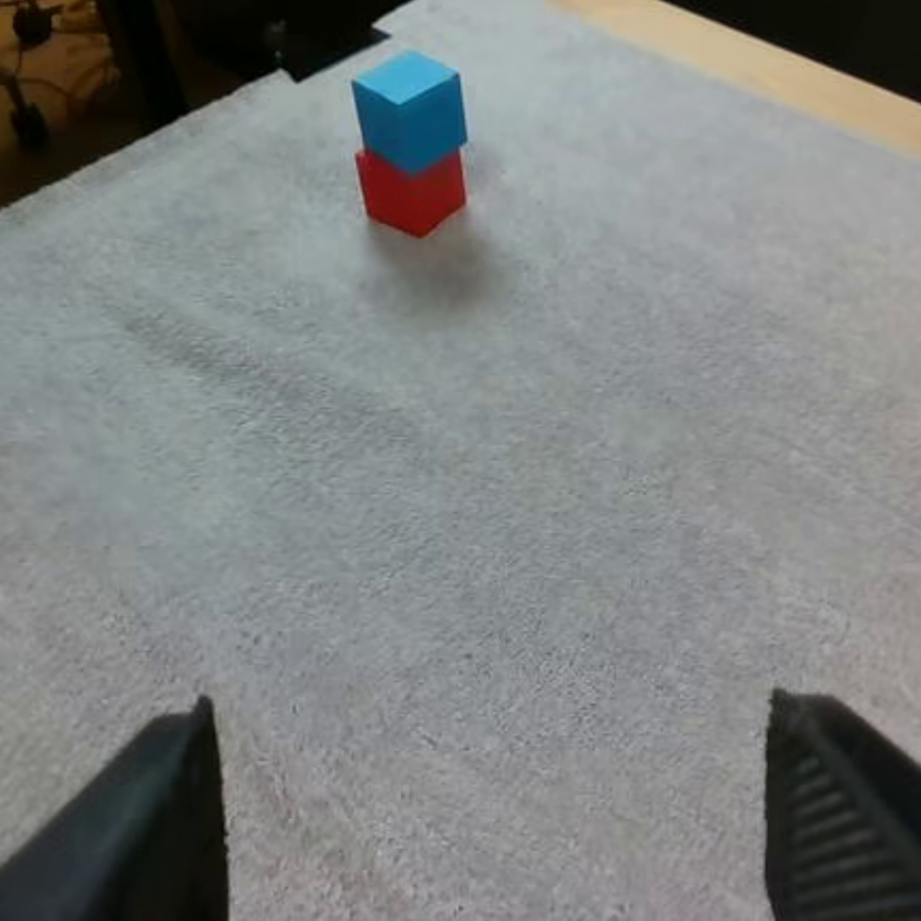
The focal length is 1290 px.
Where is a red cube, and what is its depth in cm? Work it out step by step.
Pixel: (401, 201)
Endpoints: (362, 192), (464, 194)
Size in the image = √((464 − 362)² + (194 − 192)²) = 102 px
Actual size ≈ 5.4 cm
Depth = focal length × actual size / size in the image = 1290 × 5.4 / 102 = 68.3 cm
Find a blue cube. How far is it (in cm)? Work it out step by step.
Pixel: (412, 111)
Endpoints: (399, 56), (424, 168)
Size in the image = √((424 − 399)² + (168 − 56)²) = 115 px
Actual size ≈ 5.7 cm
Depth = focal length × actual size / size in the image = 1290 × 5.7 / 115 = 63.9 cm
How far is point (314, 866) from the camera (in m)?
0.44
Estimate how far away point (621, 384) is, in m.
0.58
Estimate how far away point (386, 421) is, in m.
0.58
